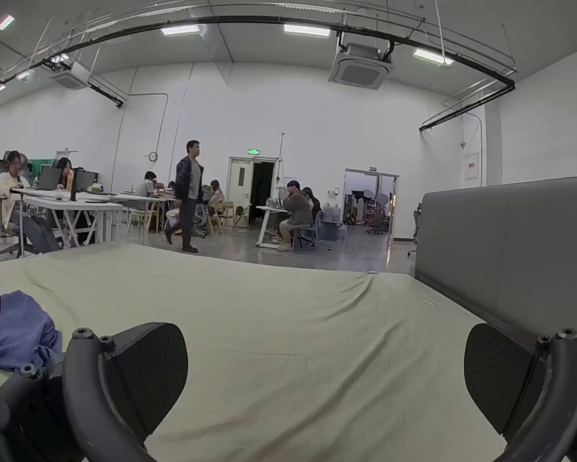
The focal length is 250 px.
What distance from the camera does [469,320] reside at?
0.689 metres

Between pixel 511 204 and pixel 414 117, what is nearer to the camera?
pixel 511 204

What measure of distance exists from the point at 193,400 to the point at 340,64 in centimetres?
443.8

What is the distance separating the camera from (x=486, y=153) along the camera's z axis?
217.38 inches

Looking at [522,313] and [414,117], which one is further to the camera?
[414,117]

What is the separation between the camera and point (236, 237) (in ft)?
18.005

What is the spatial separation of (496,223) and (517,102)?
8.009m

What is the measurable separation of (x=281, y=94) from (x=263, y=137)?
150.0 cm

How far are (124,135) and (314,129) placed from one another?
259.02 inches

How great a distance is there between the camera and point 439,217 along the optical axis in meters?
1.103

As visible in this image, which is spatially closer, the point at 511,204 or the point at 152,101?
the point at 511,204

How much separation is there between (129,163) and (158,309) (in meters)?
8.475

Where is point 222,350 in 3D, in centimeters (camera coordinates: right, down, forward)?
(-16.5, 28.9, 55.0)

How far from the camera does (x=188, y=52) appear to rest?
607.7 cm

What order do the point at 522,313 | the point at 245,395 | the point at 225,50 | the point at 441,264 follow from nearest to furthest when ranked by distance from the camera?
the point at 245,395 < the point at 522,313 < the point at 441,264 < the point at 225,50

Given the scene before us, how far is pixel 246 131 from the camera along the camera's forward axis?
6977 mm

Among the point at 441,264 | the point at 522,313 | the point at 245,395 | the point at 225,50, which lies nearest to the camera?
the point at 245,395

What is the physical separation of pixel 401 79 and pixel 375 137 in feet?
7.432

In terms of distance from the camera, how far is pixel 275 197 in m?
7.184

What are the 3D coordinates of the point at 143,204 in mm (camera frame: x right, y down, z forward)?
(-1730, -273, 2621)

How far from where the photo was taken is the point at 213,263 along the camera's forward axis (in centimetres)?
134.9

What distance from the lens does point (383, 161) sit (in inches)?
274.55

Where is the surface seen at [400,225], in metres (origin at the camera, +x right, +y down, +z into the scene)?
(3.485, -0.131, 7.185)
